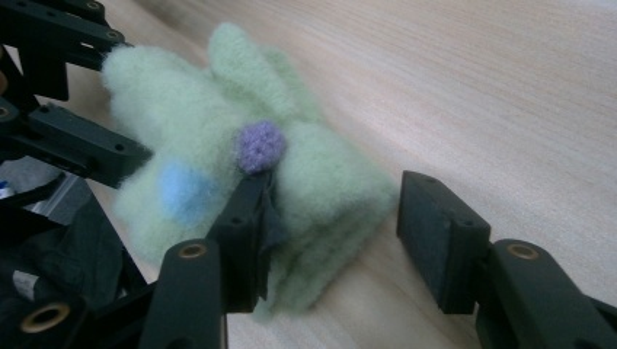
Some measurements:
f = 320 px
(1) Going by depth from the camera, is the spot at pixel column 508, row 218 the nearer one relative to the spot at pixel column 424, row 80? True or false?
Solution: true
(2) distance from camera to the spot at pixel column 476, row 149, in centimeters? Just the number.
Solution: 10.7
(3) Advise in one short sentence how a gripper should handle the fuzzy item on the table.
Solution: Close the jaws gently around a thick fold of it, since it is soft and will squash easily.
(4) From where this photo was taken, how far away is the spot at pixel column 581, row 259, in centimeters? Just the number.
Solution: 8.7
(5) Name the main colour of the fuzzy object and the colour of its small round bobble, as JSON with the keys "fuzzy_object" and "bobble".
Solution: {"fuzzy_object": "light green", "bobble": "purple"}
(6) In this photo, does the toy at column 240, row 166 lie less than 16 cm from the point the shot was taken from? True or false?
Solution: true
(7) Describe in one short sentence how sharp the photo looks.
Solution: The photo is slightly soft and grainy, though the main shapes are still clear.
